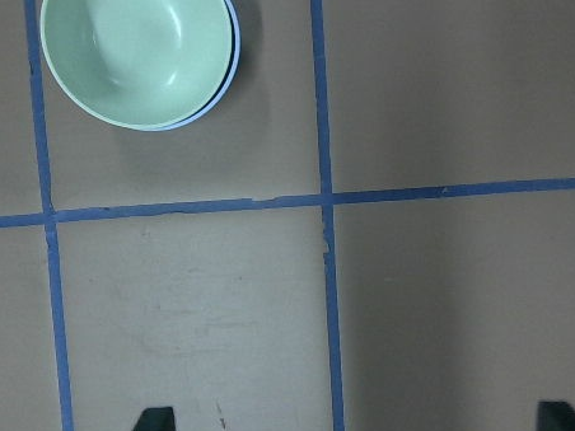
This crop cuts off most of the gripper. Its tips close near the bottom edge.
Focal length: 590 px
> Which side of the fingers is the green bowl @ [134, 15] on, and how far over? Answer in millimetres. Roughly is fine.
Left 156 mm.
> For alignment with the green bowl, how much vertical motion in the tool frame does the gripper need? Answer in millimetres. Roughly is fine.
Up 175 mm.
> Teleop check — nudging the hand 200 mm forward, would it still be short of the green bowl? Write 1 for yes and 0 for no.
1
